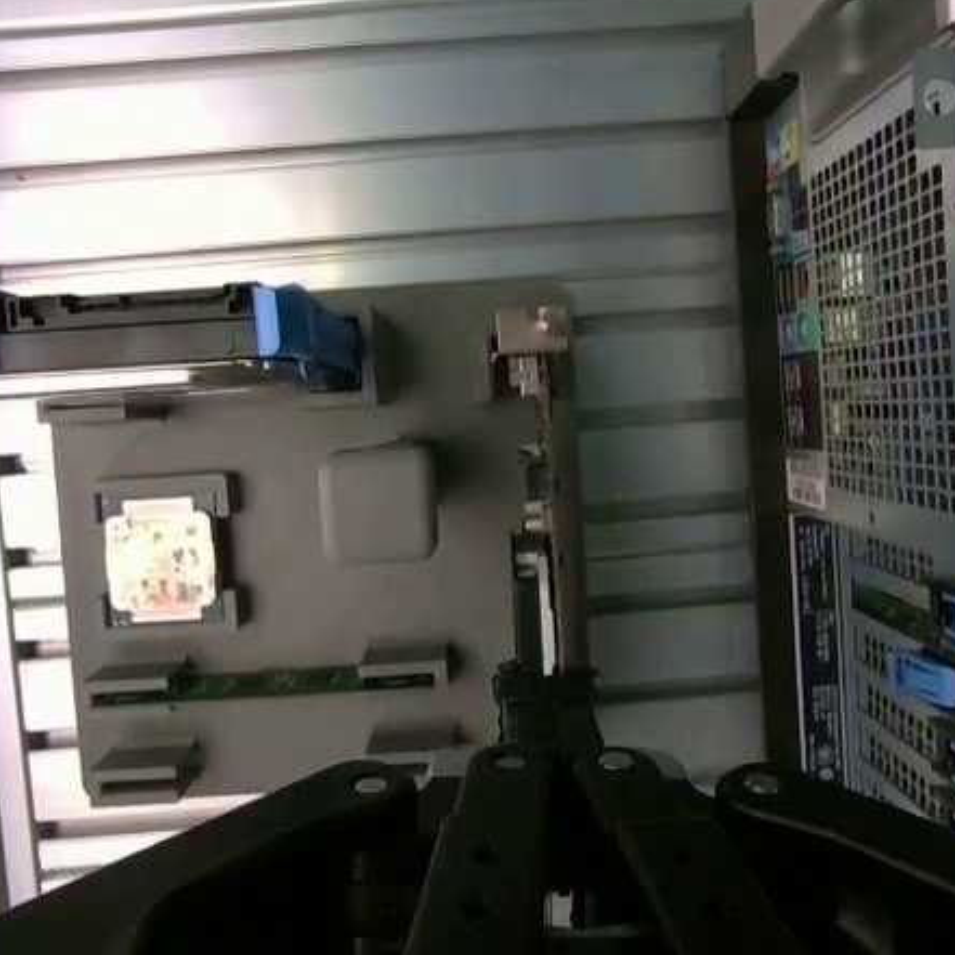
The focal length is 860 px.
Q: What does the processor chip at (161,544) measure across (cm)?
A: around 4.4 cm
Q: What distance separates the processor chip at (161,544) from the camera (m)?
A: around 0.341 m
